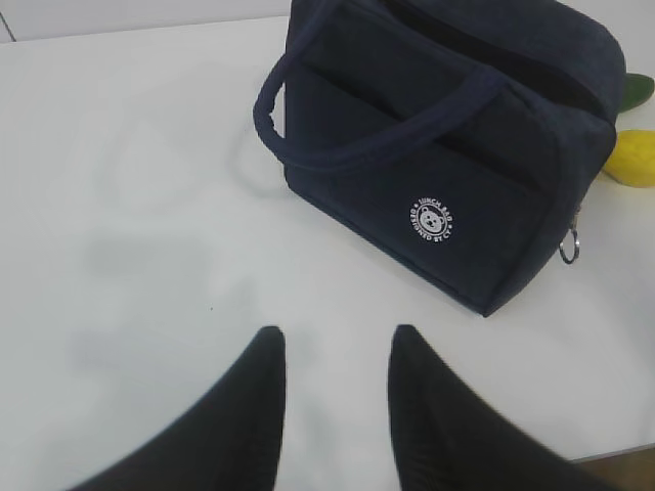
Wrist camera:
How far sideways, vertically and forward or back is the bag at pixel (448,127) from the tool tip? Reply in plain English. Move the gripper 0.069m to the right, 0.024m up and 0.208m forward.
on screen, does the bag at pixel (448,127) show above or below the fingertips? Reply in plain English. In the shot, the bag at pixel (448,127) is above the fingertips.
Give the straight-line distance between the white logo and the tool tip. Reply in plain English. Around 0.279m, I'd say.
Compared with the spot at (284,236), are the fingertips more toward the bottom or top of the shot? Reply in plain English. The fingertips are nearer the bottom of the shot than the spot at (284,236).
